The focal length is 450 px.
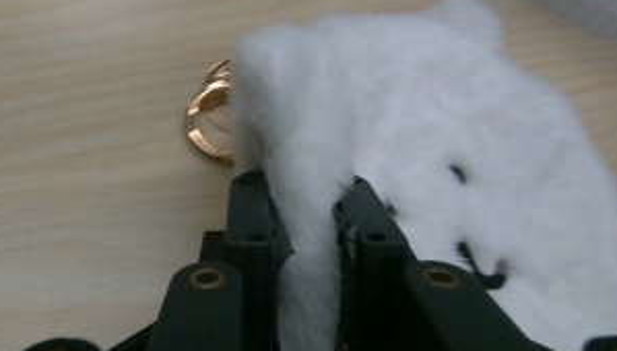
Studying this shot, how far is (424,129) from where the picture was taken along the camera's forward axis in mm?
150

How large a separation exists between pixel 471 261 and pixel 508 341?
8.1 centimetres

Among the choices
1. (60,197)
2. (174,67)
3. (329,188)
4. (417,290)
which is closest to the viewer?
(417,290)

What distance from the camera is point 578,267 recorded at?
5.94 inches

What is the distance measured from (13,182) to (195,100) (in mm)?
59

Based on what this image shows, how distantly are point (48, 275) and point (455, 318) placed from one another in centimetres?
9.7

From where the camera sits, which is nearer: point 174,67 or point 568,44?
point 174,67

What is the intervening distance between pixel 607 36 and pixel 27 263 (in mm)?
273

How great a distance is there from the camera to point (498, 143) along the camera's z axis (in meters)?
0.162

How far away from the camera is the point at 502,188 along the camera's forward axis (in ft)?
0.504

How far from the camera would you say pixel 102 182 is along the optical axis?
122 mm

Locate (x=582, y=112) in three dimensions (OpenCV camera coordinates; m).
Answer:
(0.117, -0.027, 0.205)

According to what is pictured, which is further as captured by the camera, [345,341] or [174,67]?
[174,67]

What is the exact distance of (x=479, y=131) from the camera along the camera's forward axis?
161 millimetres

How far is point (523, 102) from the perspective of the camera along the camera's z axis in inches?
6.78

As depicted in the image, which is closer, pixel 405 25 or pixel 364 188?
pixel 364 188

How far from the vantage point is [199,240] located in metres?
0.125

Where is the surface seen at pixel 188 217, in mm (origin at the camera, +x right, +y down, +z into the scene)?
(-35, 12, 126)

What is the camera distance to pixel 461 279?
73mm

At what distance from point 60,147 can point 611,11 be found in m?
0.255

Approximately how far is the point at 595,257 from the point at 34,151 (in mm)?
177

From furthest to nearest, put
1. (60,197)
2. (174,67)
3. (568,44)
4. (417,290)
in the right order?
(568,44) > (174,67) > (60,197) > (417,290)

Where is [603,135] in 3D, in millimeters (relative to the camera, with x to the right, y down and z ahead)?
(124, -17, 203)
